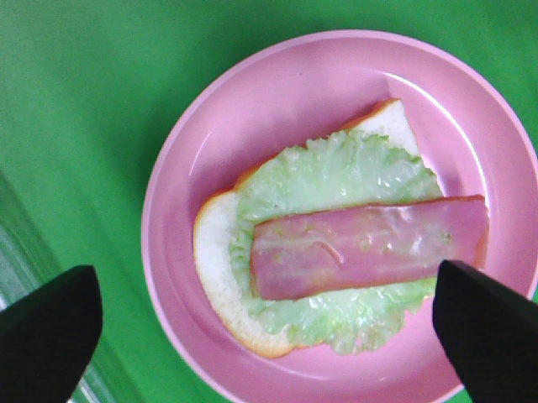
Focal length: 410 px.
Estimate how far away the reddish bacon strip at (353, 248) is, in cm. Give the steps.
Physical span ≈ 12.2 cm
Edge pixels: (250, 262), (487, 230)
Span in pixels = sqrt((487 - 250)^2 + (262 - 230)^2) = 239 px
Distance = focal length * physical span / span in pixels = 410 * 12.2 / 239 = 20.9 cm
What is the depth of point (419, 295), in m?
0.220
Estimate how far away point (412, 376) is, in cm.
23.7
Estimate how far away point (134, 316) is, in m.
0.236
